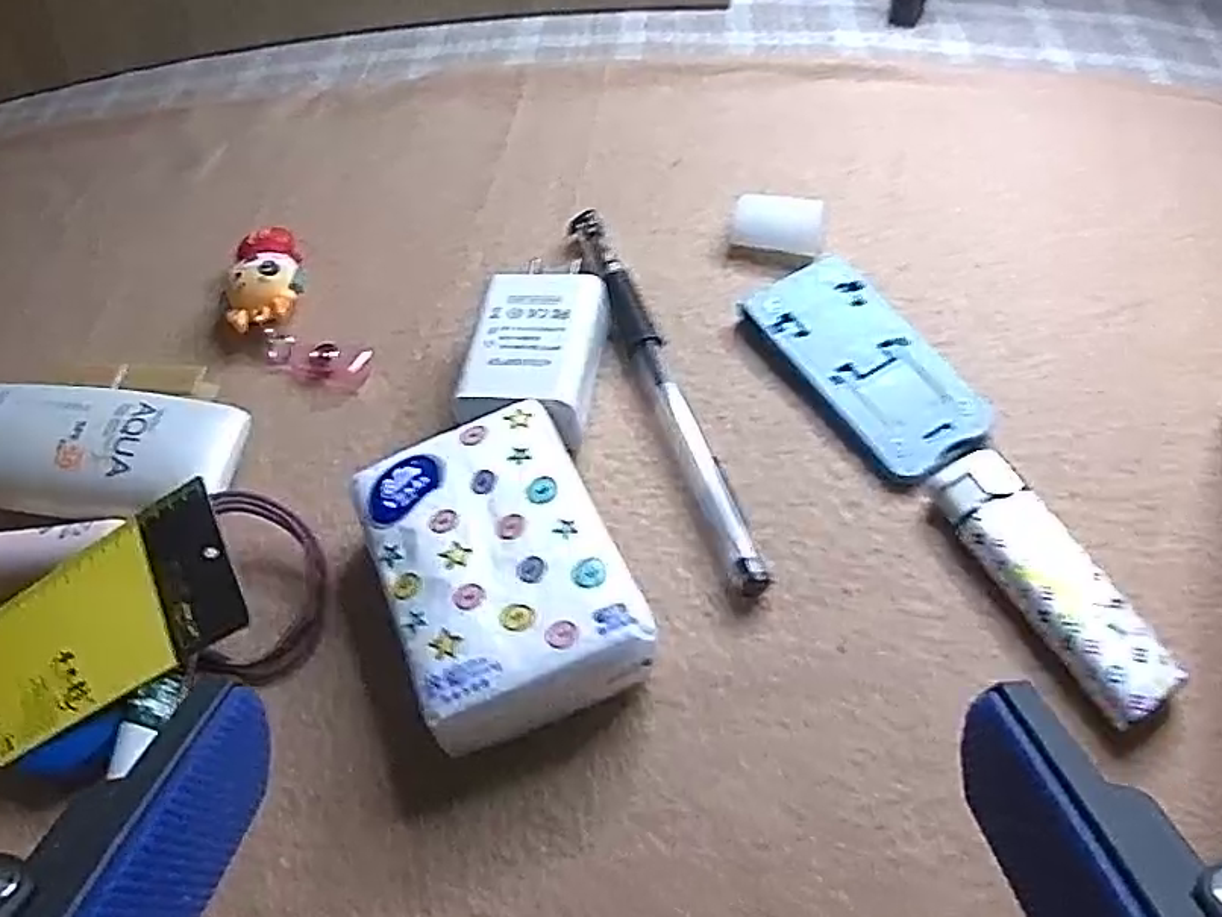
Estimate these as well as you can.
Operator: Which sits further from the lens, the patterned tube or the pen?
Robot: pen
Operator: Which sits further from the lens, the white charger or the tissue pack?
Robot: white charger
Operator: Which sits further from the lens, the blue phone stand or the yellow ruler card?
Robot: blue phone stand
Operator: The tissue pack: how wide? (in cm) A rough figure will do. Leave out the unit.
Robot: 5
